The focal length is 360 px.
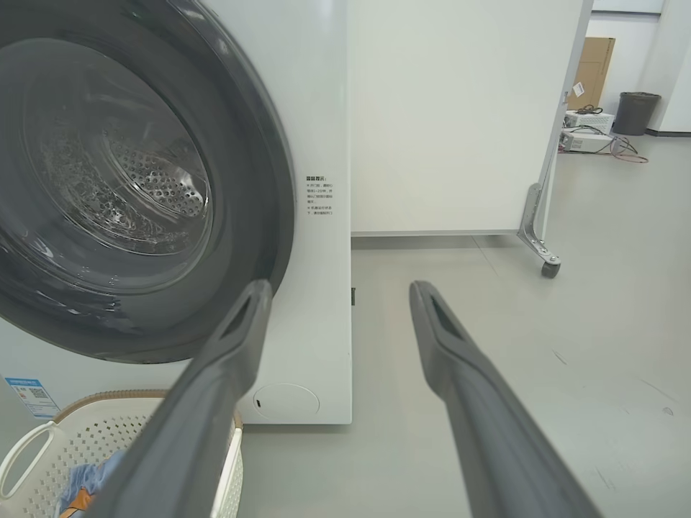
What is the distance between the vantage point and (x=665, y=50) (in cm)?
241.7

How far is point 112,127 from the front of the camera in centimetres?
38.6

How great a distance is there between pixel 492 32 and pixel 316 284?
0.812 metres

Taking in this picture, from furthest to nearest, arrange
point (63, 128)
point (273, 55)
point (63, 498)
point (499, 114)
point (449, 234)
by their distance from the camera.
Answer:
point (449, 234)
point (499, 114)
point (63, 498)
point (63, 128)
point (273, 55)

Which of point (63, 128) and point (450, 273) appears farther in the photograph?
point (450, 273)

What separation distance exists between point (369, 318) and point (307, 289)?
462 millimetres

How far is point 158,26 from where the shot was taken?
0.956 feet

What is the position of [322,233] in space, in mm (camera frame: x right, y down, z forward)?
(-28, -30, 411)

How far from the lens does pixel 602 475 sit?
0.538m

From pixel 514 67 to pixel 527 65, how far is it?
3.2 centimetres

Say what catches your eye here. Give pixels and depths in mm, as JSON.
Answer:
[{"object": "dark bin", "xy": [634, 111], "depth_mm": 2528}]

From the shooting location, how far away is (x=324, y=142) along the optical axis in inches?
14.37

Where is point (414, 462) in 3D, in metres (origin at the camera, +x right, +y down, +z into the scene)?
(0.114, 0.335, 0.558)

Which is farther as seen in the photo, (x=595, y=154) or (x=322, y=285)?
(x=595, y=154)

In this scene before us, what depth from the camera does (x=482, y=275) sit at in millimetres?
1055

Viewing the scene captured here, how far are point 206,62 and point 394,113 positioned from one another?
2.402 feet

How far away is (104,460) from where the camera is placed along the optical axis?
1.654 ft

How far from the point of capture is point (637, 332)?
2.733ft
